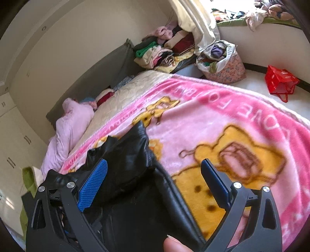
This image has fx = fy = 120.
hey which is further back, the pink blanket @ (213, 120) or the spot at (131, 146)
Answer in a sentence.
Seen from the camera, of the pink blanket @ (213, 120) and the spot at (131, 146) the further one is the spot at (131, 146).
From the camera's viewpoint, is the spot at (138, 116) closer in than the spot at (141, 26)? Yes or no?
Yes
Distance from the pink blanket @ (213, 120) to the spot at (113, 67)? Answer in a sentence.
Taking depth into account, the spot at (113, 67) and the pink blanket @ (213, 120) are 192 centimeters apart.
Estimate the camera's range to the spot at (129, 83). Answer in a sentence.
The range from the camera to the spot at (129, 83) is 149 centimeters.
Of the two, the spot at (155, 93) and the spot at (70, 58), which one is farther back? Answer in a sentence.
Checking the spot at (155, 93) against the spot at (70, 58), the farther from the camera turns out to be the spot at (70, 58).
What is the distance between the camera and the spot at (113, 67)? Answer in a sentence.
The camera sees the spot at (113, 67) at a depth of 172 centimeters.
